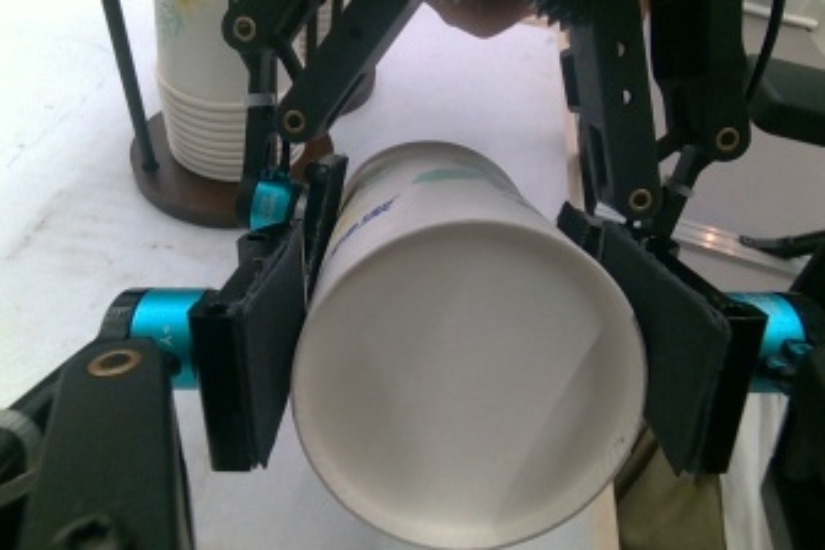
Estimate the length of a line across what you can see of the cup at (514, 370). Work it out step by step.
Real span ≈ 5.1 cm
Edge pixels: (311, 305), (639, 410)
Span in pixels = sqrt((639 - 311)^2 + (410 - 305)^2) = 344 px
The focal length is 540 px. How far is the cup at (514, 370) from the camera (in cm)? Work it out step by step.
Distance from the camera = focal length * real span / span in pixels = 540 * 5.1 / 344 = 8.0 cm
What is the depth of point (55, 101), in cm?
31.6
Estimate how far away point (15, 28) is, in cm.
36.3
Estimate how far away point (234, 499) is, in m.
0.184
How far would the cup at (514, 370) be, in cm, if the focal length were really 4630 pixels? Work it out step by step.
Distance from the camera = focal length * real span / span in pixels = 4630 * 5.1 / 344 = 68.6 cm
